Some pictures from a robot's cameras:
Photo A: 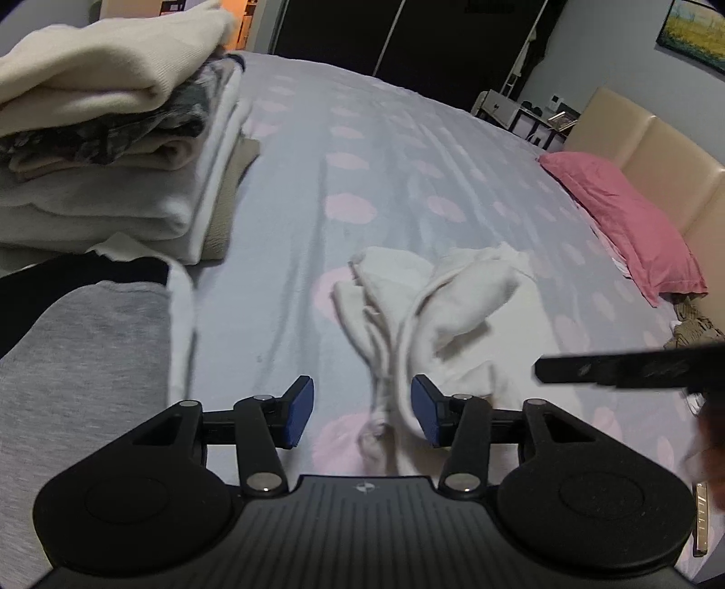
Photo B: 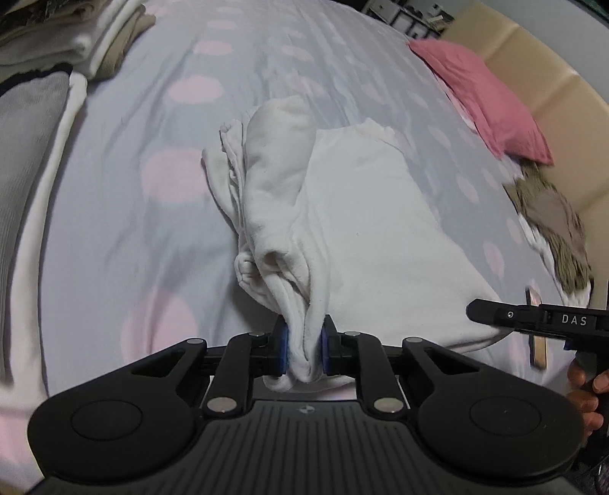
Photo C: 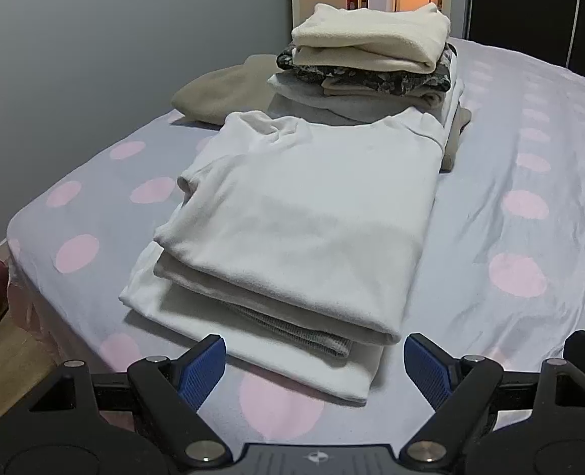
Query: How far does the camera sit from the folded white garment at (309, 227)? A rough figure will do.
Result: ~310 millimeters
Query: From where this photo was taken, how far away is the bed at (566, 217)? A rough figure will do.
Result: ~429 millimeters
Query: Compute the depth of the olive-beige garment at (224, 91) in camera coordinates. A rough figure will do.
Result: ~671 millimeters
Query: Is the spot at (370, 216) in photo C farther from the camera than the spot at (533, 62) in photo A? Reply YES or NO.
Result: NO
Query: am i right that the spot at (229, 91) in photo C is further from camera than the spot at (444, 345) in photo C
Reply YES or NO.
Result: YES
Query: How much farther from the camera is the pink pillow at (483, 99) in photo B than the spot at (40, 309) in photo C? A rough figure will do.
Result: 280 millimeters
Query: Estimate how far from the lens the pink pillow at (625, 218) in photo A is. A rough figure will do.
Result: ~762 millimeters
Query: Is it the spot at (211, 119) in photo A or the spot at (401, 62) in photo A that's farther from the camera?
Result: the spot at (401, 62) in photo A
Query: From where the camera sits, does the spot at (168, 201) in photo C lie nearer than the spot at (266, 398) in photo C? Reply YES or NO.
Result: NO
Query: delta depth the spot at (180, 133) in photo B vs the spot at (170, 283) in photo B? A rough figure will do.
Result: ~65 millimeters
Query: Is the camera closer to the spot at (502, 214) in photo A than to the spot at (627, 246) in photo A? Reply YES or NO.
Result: YES
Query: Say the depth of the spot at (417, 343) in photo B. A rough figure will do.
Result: ~91 millimeters
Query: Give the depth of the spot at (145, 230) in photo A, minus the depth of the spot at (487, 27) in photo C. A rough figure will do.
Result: -1810 millimeters
